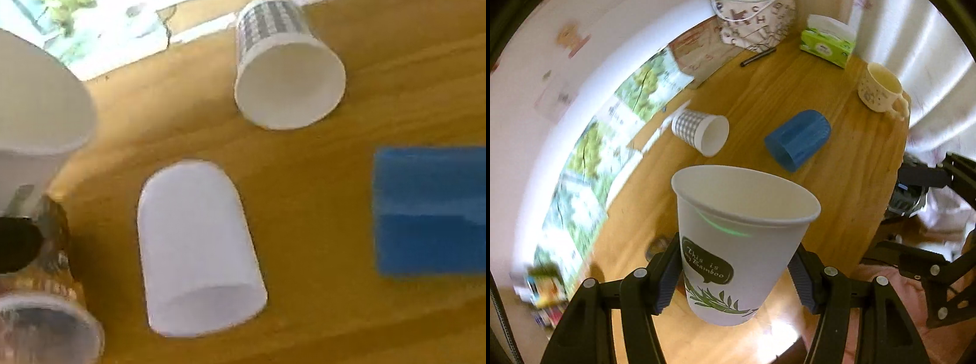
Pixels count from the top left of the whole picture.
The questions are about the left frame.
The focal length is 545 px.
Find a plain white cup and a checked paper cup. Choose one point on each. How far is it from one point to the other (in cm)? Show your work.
Plain white cup: pixel (196, 248), depth ≈ 29.0 cm
Checked paper cup: pixel (284, 59), depth ≈ 33.1 cm
Difference across the image ≈ 12.8 cm
Depth difference = 33.1 − 29.0 = 4.1 cm
Distance = √(difference across the image² + depth difference²) = √(12.8² + 4.1²) = 13.4 cm
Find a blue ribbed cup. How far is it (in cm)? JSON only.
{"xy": [469, 209], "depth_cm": 25.0}
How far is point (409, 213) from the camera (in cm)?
25.7
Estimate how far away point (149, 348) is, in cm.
33.4
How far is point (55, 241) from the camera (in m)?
0.336
